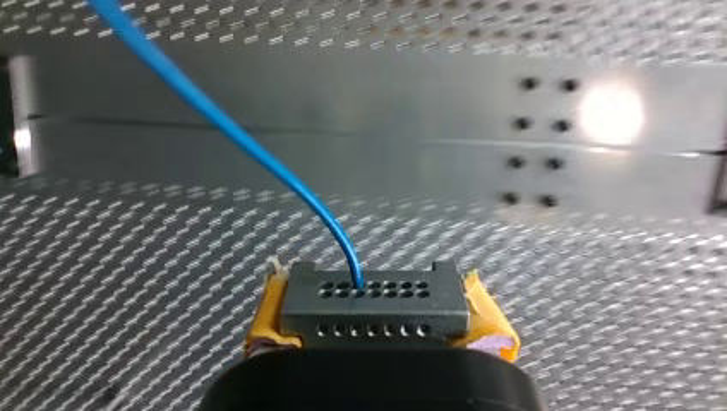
Prompt: what is distance of the point at column 587, row 185 to the camera
[inches]
Response: 16.4 inches.

Prompt: What's the depth to the point at column 575, row 196, in inches?
Response: Somewhere near 16.5 inches.

Prompt: Range to the point at column 345, row 144, in inches?
Response: Somewhere near 16.6 inches.

Prompt: distance from camera to the point at column 535, row 293, in inches?
Response: Estimated at 17.5 inches.

Prompt: Give me the range from the camera to the point at column 592, row 213. [inches]
Response: Looks like 16.6 inches.

Prompt: How far does the point at column 587, row 185 sit from the point at column 592, row 26, in inches?
Response: About 4.8 inches apart.

